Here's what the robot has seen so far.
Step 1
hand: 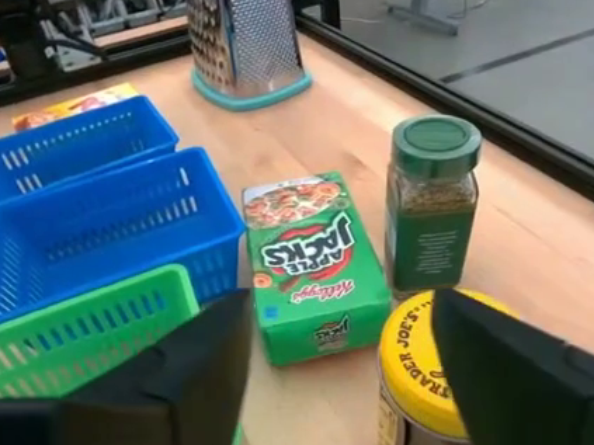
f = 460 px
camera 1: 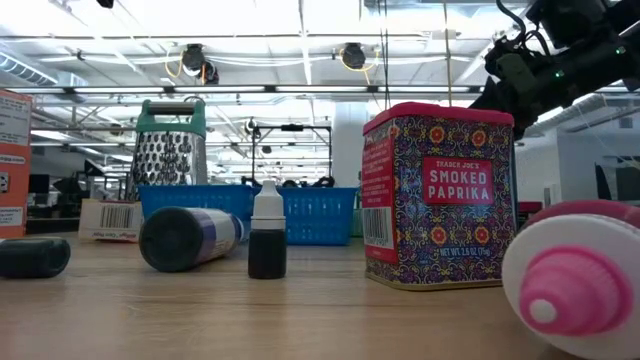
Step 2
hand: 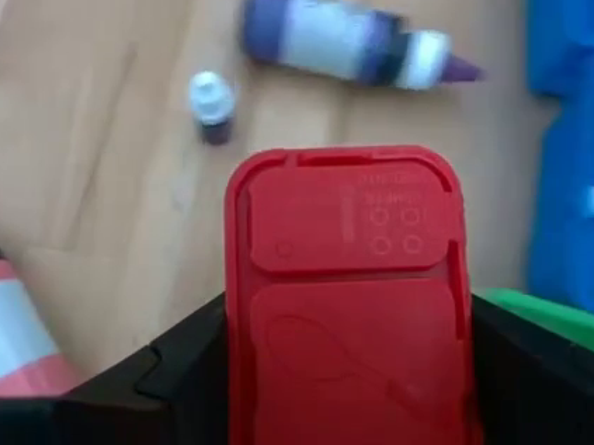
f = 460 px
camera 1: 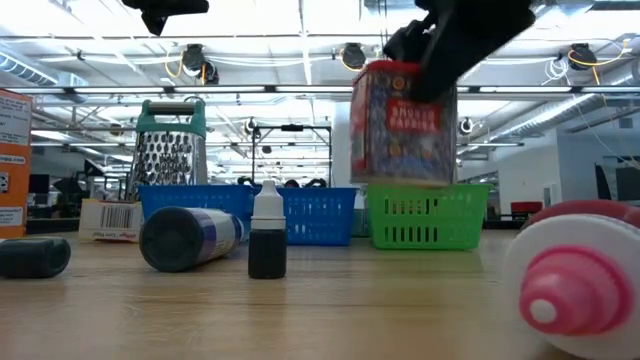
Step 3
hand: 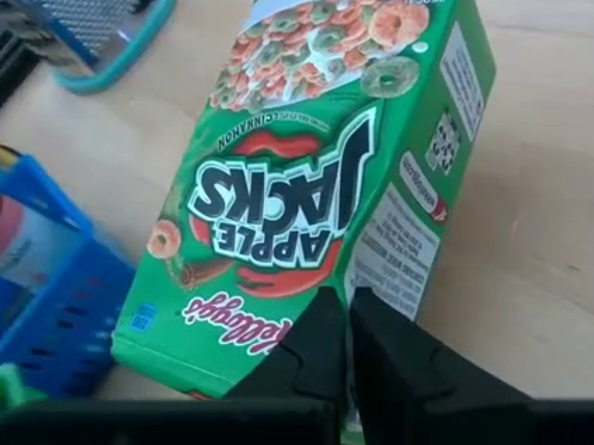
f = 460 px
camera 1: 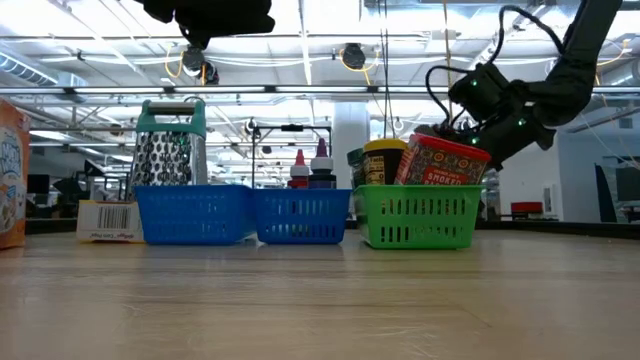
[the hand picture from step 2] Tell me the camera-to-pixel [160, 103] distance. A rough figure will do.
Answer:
23 cm
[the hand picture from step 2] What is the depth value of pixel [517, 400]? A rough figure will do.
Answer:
7 cm
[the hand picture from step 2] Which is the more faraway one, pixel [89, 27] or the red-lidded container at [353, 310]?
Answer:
Pixel [89, 27]
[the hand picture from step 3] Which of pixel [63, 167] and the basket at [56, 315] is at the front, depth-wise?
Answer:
The basket at [56, 315]
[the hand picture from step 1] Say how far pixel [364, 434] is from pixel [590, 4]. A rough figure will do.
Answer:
359 cm
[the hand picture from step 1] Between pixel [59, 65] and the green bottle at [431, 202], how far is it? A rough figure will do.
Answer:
56 cm
